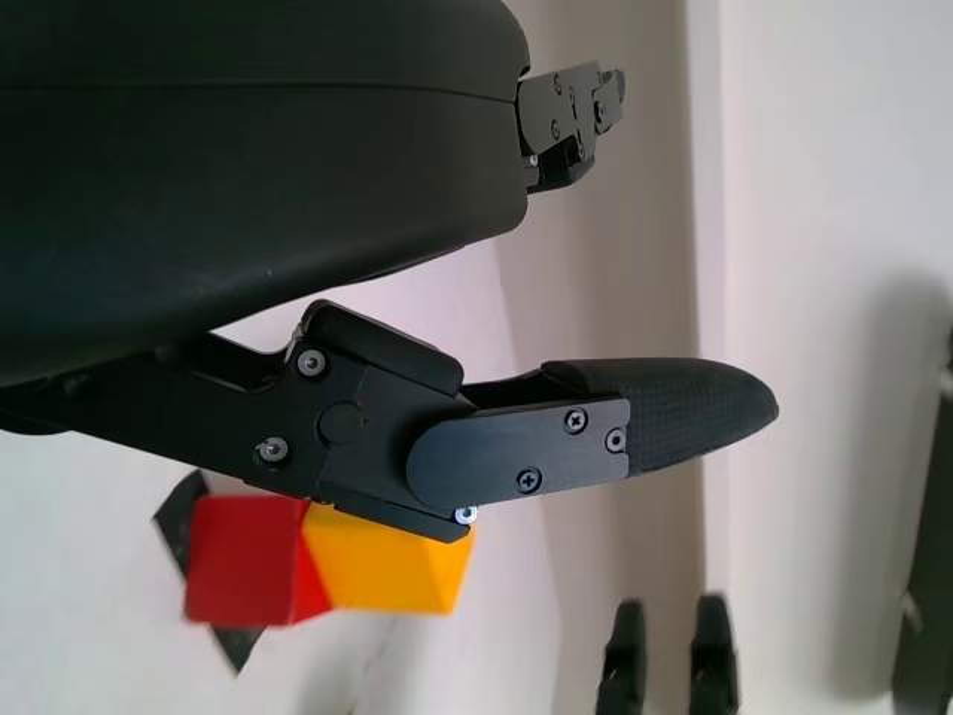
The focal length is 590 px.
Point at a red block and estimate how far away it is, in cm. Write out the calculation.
Position in the image: (253, 574)
Edge pixels: (189, 562), (313, 562)
Span in the image = 313 - 189 = 124 px
True span ≈ 4.4 cm
Depth = focal length · true span / span in the image = 590 · 4.4 / 124 = 20.9 cm
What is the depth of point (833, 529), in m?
0.641
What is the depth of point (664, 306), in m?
0.566
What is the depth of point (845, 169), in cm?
49.5
